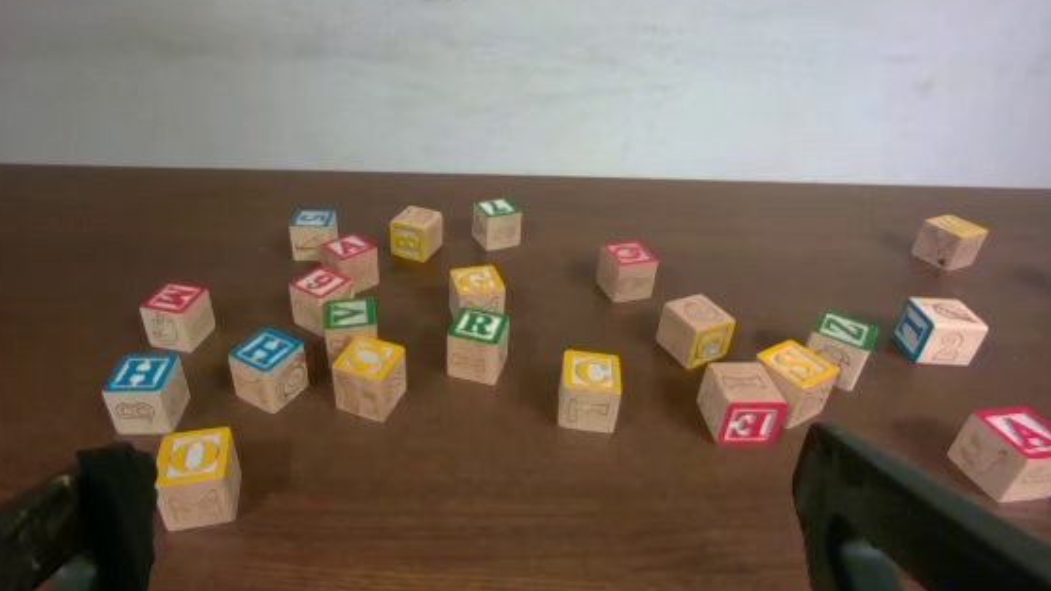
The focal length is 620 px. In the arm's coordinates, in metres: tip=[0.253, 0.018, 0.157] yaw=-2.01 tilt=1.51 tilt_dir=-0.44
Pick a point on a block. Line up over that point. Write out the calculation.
Block: at (1006, 444)
Going straight down, the gripper lands: below the image
Gap right in the image ~ 0.261 m
Gap up in the image ~ 0.138 m
Image right, in the arm's axes = (cos(yaw), sin(yaw)) = (cos(-2.01), sin(-2.01)) = (-0.425, -0.905)
Image up, in the arm's axes = (-sin(yaw), cos(yaw)) = (0.905, -0.425)
Move = gap right * image right + gap up * image up = 0.261 * (-0.425, -0.905) + 0.138 * (0.905, -0.425) = (0.014, -0.295) m
New position = tip + move = (0.253, 0.018) + (0.014, -0.295) = (0.267, -0.277) m
Distance to move = sqrt(0.014**2 + (-0.295)**2) = 0.295 m
Lined up already (within 0.02 m)? 0.295 >= 0.02, so no
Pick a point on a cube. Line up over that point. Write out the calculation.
Cube: at (146, 393)
Going straight down, the gripper lands: below the image
Gap right in the image ~ -0.154 m
Gap up in the image ~ 0.165 m
Image right, in the arm's axes = (cos(yaw), sin(yaw)) = (cos(-2.01), sin(-2.01)) = (-0.425, -0.905)
Image up, in the arm's axes = (-sin(yaw), cos(yaw)) = (0.905, -0.425)
Move = gap right * image right + gap up * image up = -0.154 * (-0.425, -0.905) + 0.165 * (0.905, -0.425) = (0.215, 0.069) m
New position = tip + move = (0.253, 0.018) + (0.215, 0.069) = (0.468, 0.087) m
Distance to move = sqrt(0.215**2 + 0.069**2) = 0.226 m
Lined up already (within 0.02 m)? 0.226 >= 0.02, so no
